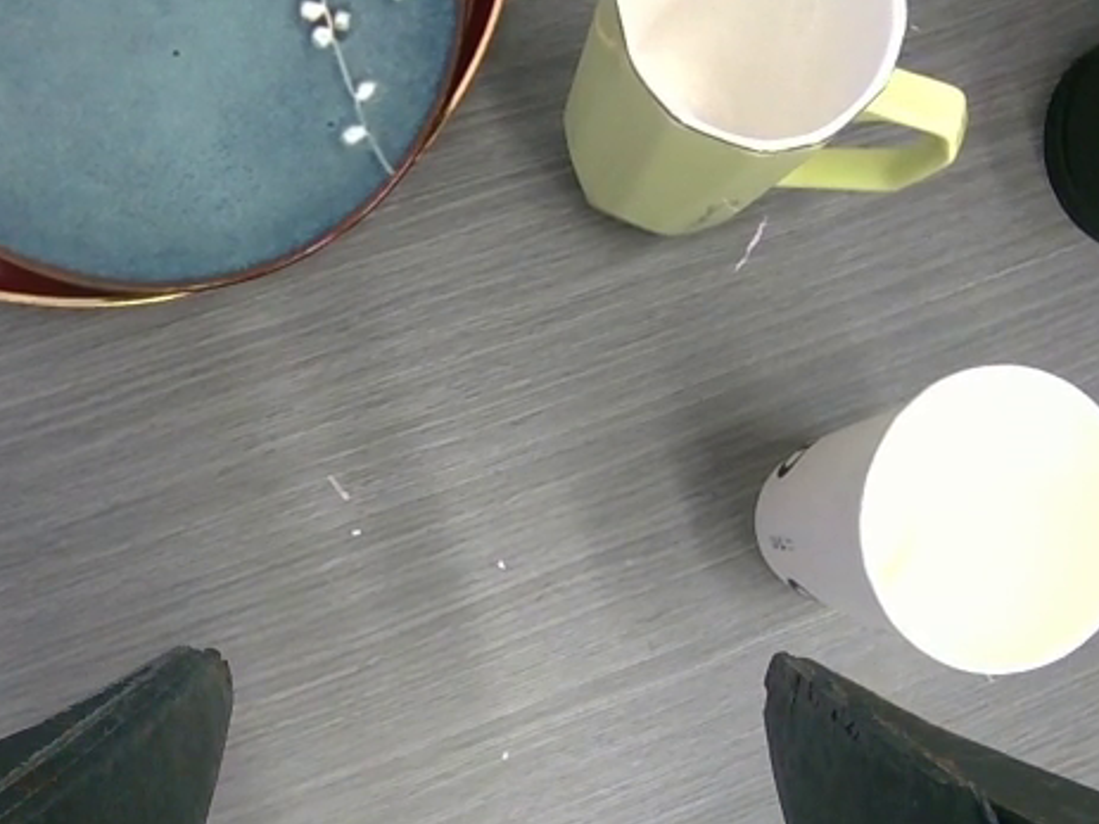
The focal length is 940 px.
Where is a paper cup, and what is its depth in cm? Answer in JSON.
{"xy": [969, 518], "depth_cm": 27.0}
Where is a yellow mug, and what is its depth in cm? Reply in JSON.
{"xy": [715, 86], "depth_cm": 28.8}
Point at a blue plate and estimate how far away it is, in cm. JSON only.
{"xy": [129, 134], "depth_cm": 31.6}
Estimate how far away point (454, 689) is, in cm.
35.4
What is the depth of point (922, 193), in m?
0.37
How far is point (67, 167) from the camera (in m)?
0.31
